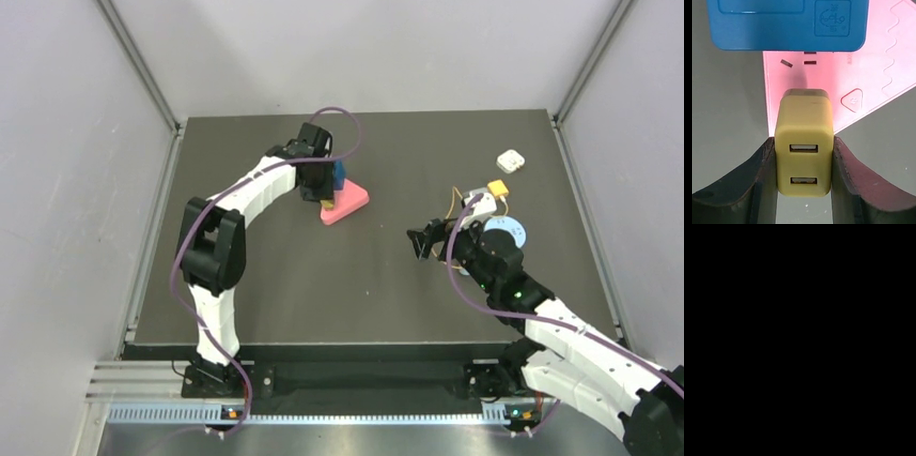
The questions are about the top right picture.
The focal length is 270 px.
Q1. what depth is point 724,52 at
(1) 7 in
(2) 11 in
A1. 1

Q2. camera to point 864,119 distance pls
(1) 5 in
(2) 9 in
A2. 2

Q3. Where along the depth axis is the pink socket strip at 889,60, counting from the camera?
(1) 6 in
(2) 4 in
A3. 1

